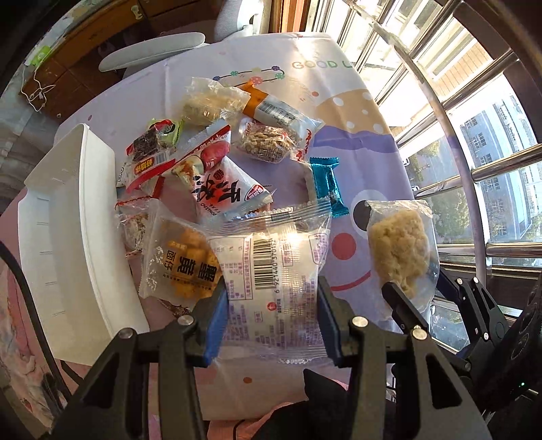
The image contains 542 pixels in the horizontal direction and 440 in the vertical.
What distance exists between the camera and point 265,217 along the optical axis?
0.422ft

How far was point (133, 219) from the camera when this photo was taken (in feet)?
0.70

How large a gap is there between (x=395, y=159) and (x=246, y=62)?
0.29 metres

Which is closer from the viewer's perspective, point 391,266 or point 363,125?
point 391,266

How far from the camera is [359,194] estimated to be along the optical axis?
254 mm

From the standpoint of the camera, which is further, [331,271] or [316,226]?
[331,271]

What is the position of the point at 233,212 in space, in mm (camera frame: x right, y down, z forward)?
(-37, -18, 209)

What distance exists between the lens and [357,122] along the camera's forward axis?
0.858 ft

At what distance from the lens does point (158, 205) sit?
0.20 metres

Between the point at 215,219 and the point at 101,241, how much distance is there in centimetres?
13.6

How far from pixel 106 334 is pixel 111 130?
12.58 inches

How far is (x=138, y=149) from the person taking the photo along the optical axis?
217 millimetres

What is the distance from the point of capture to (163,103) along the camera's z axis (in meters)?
0.26

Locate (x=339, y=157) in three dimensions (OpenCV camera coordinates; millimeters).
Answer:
(94, -96, 256)

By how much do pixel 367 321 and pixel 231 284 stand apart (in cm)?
6.9

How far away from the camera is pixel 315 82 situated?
0.870 ft

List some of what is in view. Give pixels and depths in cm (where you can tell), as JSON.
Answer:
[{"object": "teal wrapper", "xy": [327, 183], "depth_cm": 21.4}, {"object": "purple tablecloth", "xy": [355, 148], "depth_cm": 25.8}, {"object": "white bin", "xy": [68, 237]}, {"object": "barcode", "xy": [268, 271], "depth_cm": 10.4}]

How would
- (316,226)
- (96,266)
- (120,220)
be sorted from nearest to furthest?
1. (316,226)
2. (96,266)
3. (120,220)
